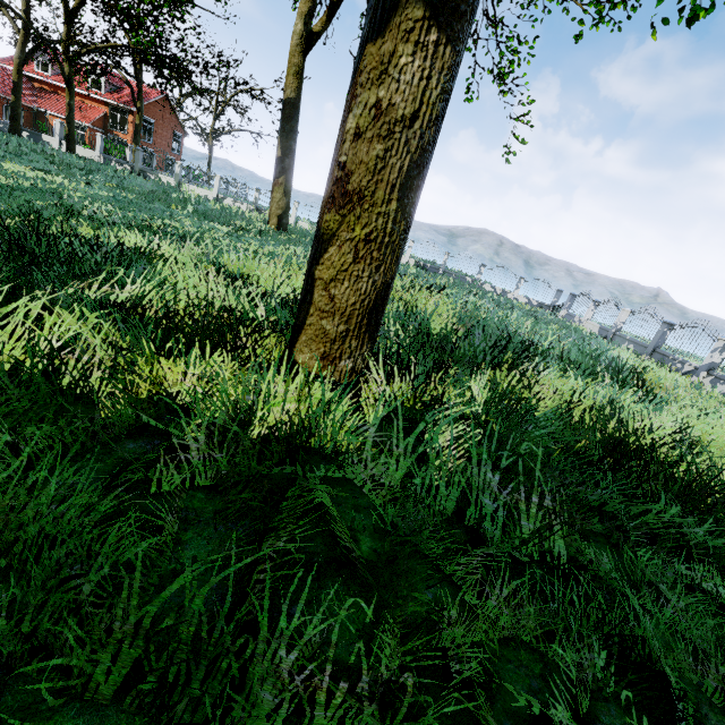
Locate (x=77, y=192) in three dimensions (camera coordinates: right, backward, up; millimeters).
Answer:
(-9892, -12586, 5919)

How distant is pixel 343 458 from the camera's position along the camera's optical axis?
3111 mm

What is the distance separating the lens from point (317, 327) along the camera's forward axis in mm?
3701

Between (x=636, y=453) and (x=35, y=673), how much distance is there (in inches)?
241

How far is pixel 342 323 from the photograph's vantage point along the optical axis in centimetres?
365

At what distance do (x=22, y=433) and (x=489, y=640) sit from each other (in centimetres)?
307

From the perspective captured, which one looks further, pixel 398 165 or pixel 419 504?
pixel 398 165

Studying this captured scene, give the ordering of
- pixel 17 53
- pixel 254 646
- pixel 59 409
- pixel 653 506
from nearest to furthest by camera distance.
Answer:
1. pixel 254 646
2. pixel 59 409
3. pixel 653 506
4. pixel 17 53

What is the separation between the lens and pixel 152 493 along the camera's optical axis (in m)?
2.19

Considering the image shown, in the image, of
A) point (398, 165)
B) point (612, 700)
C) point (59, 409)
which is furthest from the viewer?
point (398, 165)

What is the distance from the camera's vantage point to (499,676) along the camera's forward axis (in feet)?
5.97

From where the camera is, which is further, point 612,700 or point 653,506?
point 653,506

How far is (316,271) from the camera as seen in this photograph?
3.55 m

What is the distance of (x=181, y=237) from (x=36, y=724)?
10.2 metres

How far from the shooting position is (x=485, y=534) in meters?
2.66

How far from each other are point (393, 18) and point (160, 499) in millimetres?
3691

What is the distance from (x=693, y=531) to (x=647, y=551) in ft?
2.94

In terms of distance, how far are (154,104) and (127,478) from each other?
182 ft

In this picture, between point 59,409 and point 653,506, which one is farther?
point 653,506

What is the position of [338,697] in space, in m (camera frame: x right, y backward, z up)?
(-0.10, -1.42, -1.31)

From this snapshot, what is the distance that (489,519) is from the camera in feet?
9.10

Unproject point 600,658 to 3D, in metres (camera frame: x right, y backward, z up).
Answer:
(1.26, -1.92, -1.57)

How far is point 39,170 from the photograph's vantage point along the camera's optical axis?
14086 millimetres
